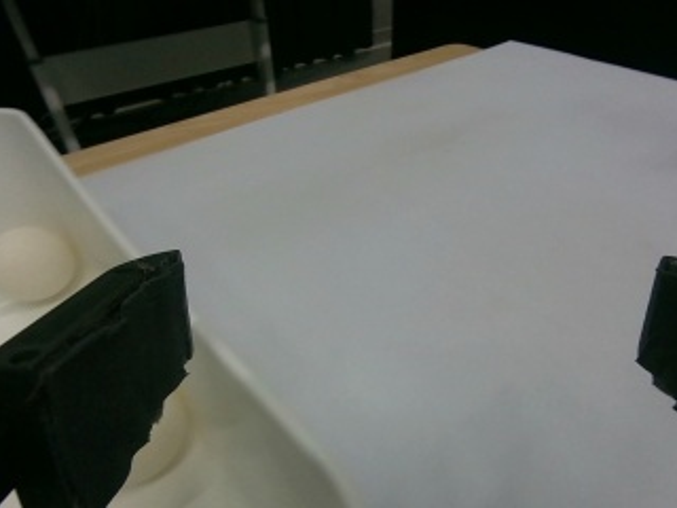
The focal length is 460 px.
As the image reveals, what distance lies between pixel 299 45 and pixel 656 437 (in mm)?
2582

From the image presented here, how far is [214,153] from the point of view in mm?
408

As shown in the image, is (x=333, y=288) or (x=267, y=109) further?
(x=267, y=109)

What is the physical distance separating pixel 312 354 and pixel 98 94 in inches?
67.26

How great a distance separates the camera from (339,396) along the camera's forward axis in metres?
0.211

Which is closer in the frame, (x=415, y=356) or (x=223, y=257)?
(x=415, y=356)

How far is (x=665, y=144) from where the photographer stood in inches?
15.47

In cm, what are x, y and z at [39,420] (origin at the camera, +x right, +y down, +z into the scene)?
(-3.5, 2.0, 5.7)

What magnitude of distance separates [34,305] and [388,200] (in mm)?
227

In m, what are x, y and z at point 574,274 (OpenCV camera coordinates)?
(0.143, 0.012, 0.268)

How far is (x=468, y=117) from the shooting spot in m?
0.451

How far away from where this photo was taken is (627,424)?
0.191 meters

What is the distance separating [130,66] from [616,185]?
170.7 centimetres

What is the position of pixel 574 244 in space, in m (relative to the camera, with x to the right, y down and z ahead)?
(0.155, -0.006, 0.289)

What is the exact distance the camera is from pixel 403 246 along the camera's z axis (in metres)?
0.295

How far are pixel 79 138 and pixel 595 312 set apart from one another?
2.130 metres

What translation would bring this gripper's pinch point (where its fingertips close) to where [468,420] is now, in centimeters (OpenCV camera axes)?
(3.9, 6.6, 8.6)

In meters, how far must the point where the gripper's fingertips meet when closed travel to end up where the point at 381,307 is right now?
0.143

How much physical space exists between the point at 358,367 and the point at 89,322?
170mm

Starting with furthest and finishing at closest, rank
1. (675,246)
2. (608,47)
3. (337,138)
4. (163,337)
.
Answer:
(608,47) → (337,138) → (675,246) → (163,337)

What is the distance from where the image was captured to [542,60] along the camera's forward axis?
58.6 cm

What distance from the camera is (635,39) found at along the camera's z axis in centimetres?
71.9

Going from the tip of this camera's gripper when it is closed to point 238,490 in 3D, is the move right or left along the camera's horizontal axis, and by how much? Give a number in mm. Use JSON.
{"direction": "left", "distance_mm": 56}

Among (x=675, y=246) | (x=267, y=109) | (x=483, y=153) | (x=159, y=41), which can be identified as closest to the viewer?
(x=675, y=246)

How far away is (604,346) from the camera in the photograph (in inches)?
8.86

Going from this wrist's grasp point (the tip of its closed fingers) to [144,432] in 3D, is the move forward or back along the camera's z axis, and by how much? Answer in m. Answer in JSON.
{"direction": "back", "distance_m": 0.037}
